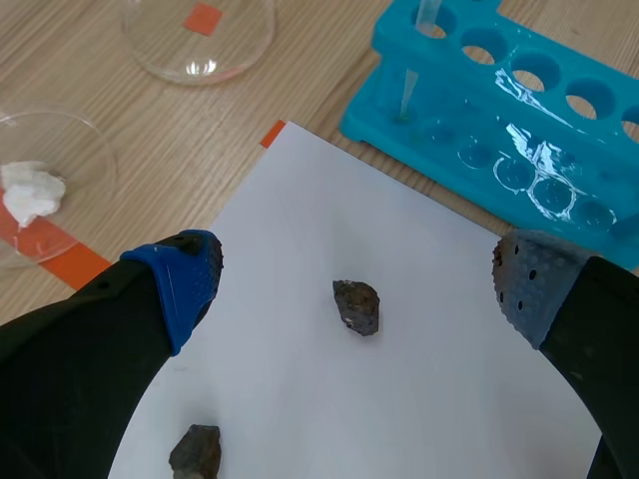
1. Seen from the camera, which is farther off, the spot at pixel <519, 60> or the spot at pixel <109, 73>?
The spot at pixel <109, 73>
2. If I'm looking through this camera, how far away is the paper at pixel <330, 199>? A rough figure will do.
21 cm
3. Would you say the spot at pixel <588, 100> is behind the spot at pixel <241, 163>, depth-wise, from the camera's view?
Nope
